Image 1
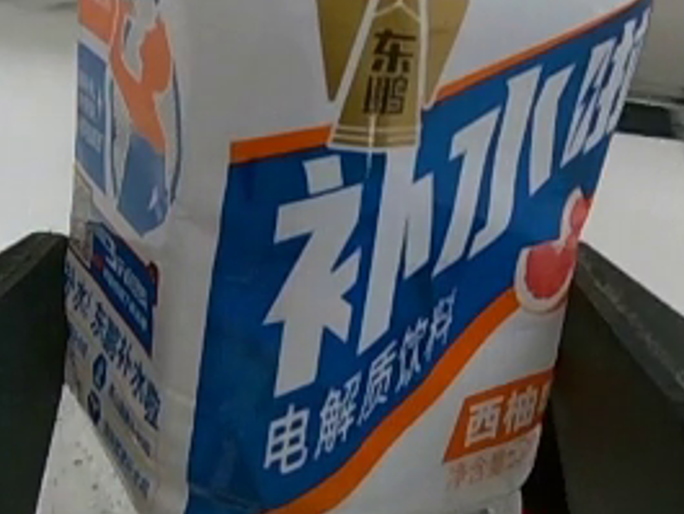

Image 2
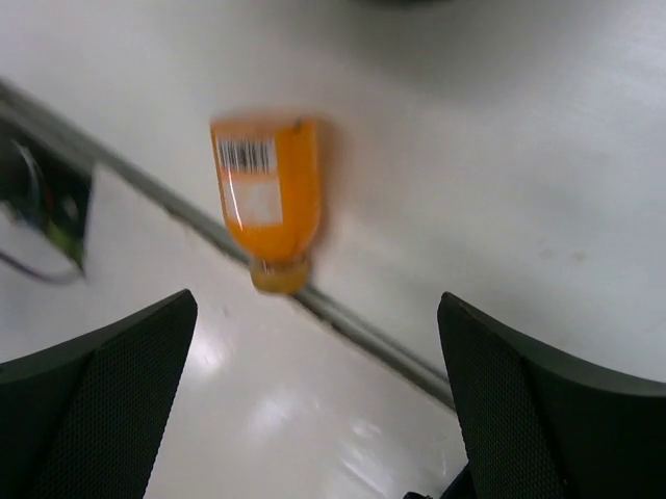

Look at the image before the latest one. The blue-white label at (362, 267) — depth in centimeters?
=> approx. 10.6 cm
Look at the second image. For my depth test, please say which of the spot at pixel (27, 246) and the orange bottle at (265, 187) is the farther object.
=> the spot at pixel (27, 246)
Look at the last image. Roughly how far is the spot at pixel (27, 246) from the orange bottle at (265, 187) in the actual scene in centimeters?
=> approx. 42.2 cm
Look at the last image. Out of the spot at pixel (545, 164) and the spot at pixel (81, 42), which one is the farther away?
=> the spot at pixel (81, 42)
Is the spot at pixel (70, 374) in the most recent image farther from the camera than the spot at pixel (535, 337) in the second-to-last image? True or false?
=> false
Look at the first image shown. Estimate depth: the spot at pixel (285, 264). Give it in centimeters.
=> approx. 10.5 cm
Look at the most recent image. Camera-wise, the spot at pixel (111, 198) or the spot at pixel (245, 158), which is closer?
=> the spot at pixel (245, 158)
